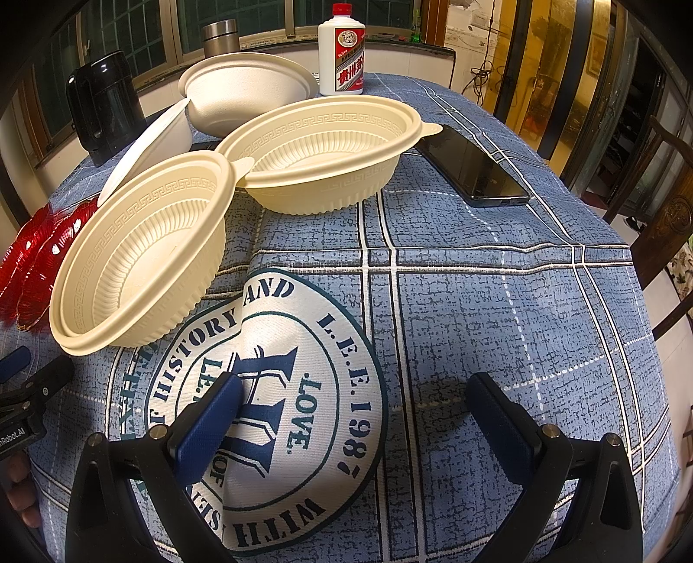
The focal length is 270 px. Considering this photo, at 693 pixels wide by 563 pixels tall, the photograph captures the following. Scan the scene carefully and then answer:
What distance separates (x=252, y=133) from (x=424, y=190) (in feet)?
0.489

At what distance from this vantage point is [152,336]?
8.5 centimetres

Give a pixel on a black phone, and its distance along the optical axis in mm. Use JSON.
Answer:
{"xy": [471, 166], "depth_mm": 215}

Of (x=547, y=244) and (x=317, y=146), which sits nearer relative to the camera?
(x=547, y=244)

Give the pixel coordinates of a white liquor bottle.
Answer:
(341,52)

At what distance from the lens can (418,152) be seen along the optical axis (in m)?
0.236

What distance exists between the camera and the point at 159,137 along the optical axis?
0.135 meters

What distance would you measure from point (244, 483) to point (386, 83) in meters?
0.618

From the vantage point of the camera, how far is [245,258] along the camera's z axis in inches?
6.07

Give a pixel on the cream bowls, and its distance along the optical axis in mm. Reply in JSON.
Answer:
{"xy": [138, 256], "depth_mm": 148}

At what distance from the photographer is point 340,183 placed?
136 millimetres

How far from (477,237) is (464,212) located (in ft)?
0.094

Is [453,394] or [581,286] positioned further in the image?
[581,286]

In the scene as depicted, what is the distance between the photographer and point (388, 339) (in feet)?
0.419

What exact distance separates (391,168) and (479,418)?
0.142m

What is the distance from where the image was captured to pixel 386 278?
0.477 feet

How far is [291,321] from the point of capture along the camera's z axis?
0.400 ft

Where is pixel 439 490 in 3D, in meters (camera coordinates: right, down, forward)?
(0.038, 0.086, 0.090)

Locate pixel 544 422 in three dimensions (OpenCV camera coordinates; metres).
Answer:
(0.102, 0.067, 0.103)
